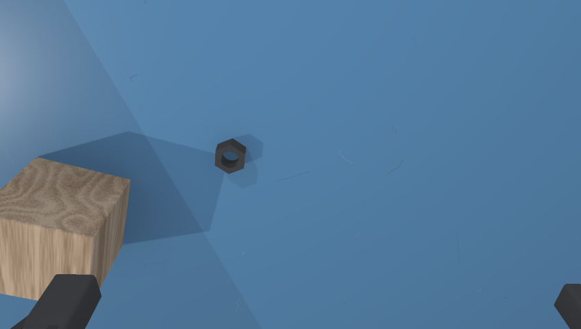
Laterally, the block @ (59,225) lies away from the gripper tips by 119 mm to the left.
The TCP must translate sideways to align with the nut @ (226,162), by 45 mm to the left.
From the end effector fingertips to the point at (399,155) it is 155 mm.
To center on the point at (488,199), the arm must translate right.
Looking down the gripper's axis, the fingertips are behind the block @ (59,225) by 88 mm.
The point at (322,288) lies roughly 205 mm from the fingertips.
